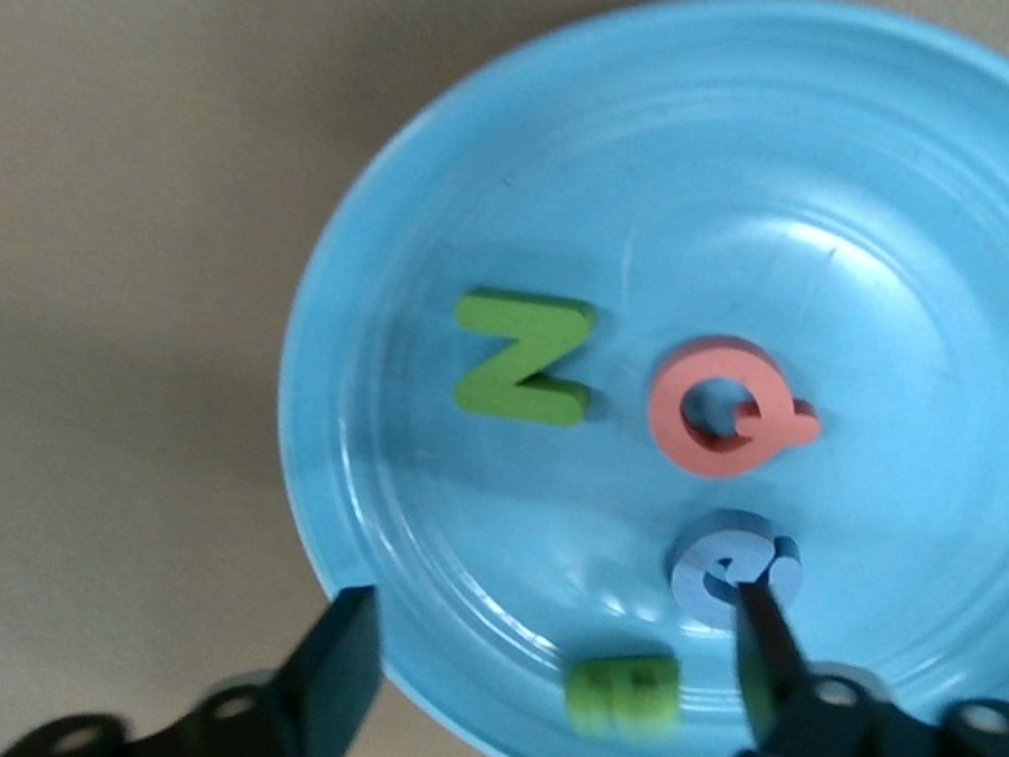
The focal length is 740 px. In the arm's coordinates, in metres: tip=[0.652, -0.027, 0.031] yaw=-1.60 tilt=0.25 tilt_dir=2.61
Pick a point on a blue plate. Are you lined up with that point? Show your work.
Blue plate: at (832, 184)
Going straight down, the gripper lands at: (572, 542)
Offset right in the picture ≈ 0.056 m
Offset up in the picture ≈ 0.090 m
Picture right, in the arm's axes = (cos(yaw), sin(yaw)) = (cos(-1.60), sin(-1.60)) = (-0.029, -1.000)
Picture up, in the arm's axes = (-sin(yaw), cos(yaw)) = (1.000, -0.029)
Move = offset right * picture right + offset up * picture up = 0.056 * (-0.029, -1.000) + 0.090 * (1.000, -0.029) = (0.088, -0.059) m
Goal = tip + move = (0.652, -0.027) + (0.088, -0.059) = (0.740, -0.086) m
Length of the move = sqrt(0.088^2 + (-0.059)^2) = 0.106 m
Lined up (within 0.02 m)? 0.106 >= 0.02, so no
